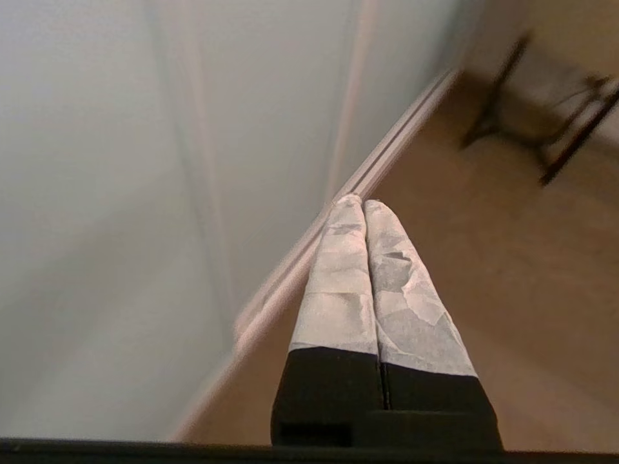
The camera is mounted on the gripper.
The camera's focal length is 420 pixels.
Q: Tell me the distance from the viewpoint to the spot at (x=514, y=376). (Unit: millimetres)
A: Around 1051 millimetres.
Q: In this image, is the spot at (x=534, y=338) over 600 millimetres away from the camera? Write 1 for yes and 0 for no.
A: 1
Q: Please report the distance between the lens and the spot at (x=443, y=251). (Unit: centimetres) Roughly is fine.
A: The camera is 126 centimetres from the spot at (x=443, y=251).
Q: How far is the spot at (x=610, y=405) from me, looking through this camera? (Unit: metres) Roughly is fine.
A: That's 1.01 metres.
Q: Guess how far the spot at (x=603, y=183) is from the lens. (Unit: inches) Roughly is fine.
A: I'd estimate 59 inches.
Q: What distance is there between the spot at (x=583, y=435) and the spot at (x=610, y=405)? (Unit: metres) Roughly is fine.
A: 0.11 metres
